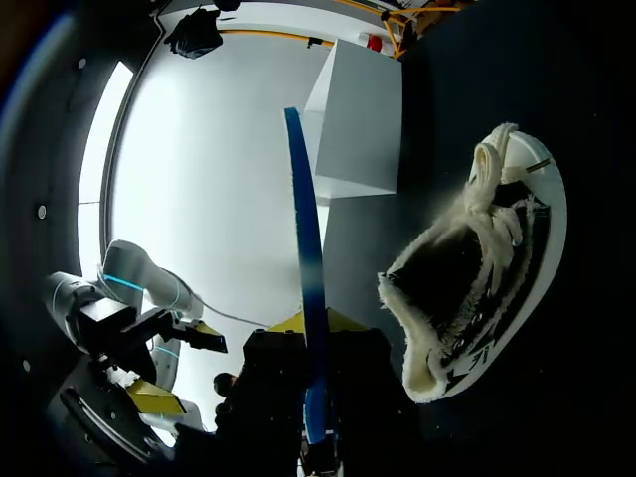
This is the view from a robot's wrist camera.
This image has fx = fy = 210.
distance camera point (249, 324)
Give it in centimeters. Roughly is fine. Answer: 164 centimeters.
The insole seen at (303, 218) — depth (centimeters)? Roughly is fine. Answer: 8 centimeters.
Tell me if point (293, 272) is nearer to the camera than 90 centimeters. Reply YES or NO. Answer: NO.
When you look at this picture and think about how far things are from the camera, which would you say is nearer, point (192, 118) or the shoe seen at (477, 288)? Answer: The shoe seen at (477, 288).
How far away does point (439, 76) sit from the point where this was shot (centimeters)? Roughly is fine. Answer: 20 centimeters.
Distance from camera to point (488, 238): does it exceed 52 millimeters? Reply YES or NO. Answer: YES.
